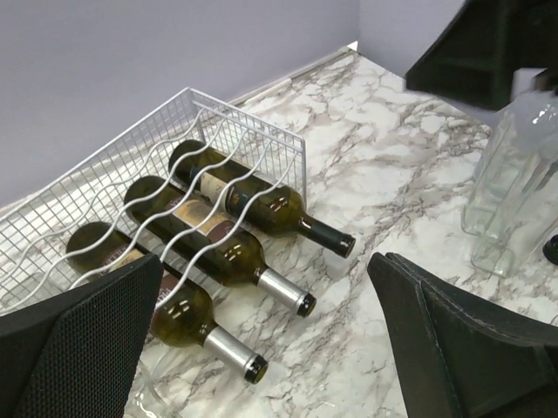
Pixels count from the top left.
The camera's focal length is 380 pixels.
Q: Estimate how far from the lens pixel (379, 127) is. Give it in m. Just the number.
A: 0.685
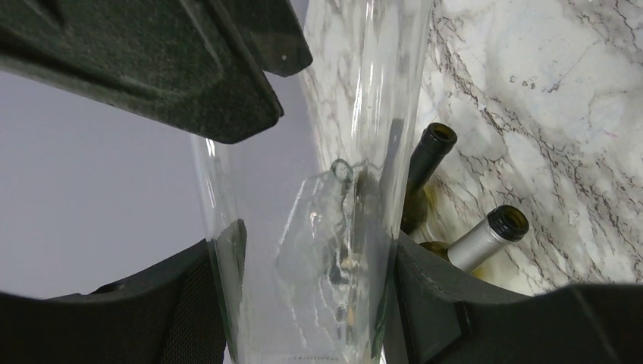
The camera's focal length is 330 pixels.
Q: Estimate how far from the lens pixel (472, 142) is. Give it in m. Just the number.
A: 0.321
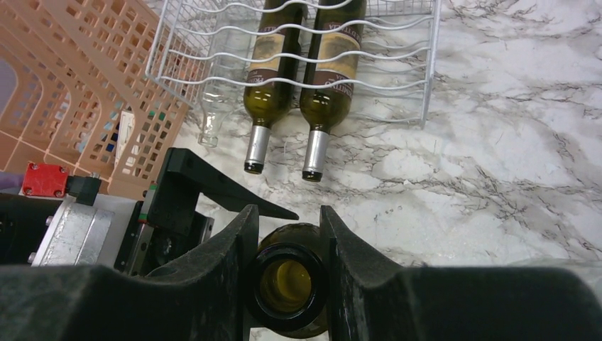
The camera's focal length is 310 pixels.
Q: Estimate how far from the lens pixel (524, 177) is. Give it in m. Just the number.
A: 0.395
